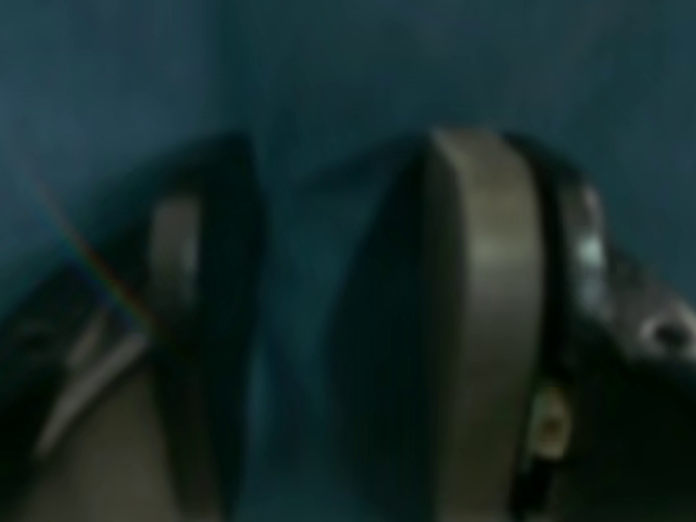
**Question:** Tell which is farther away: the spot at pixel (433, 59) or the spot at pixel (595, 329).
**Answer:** spot at pixel (433, 59)

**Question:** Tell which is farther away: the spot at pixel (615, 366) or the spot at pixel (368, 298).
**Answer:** spot at pixel (368, 298)

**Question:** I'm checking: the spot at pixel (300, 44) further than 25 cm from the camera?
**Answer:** No

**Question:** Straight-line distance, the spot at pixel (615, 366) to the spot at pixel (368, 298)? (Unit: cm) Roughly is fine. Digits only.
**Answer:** 4

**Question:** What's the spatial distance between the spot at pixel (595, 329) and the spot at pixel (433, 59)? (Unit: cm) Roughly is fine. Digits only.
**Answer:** 4

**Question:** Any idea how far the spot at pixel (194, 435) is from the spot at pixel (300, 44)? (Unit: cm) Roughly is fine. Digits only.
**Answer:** 5

